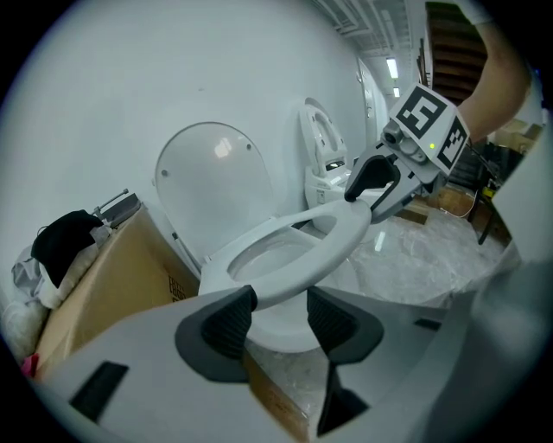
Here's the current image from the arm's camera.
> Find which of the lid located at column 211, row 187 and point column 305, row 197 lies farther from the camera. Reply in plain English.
As for the lid located at column 211, row 187 and point column 305, row 197, the farther away is point column 305, row 197.
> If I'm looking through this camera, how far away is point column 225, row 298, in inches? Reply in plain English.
Seen from the camera, point column 225, row 298 lies at a depth of 2.7 in.
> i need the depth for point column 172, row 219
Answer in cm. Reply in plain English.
From the lens, point column 172, row 219 is about 30.8 cm away.
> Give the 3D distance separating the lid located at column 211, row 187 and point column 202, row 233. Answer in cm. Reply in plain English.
Measured in 3D, the distance from the lid located at column 211, row 187 to point column 202, row 233 is 14.5 cm.
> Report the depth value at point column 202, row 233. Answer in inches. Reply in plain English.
Point column 202, row 233 lies at roughly 14.8 in from the camera.
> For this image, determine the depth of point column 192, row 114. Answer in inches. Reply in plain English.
The distance between the lens and point column 192, row 114 is 16.2 in.
